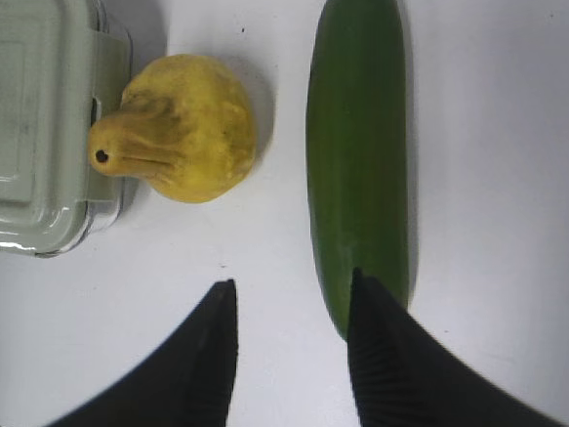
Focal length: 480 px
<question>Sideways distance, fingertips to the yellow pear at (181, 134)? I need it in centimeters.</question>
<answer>4.7 centimeters left.</answer>
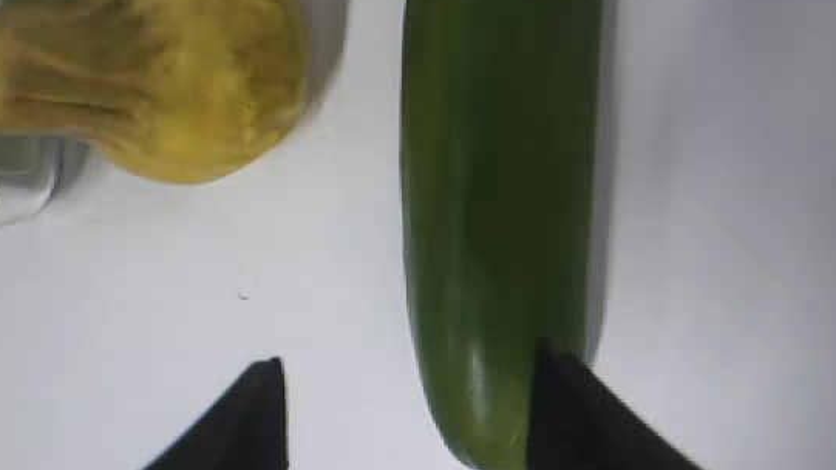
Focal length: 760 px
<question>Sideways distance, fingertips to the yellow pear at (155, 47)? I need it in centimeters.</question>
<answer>5.5 centimeters left.</answer>
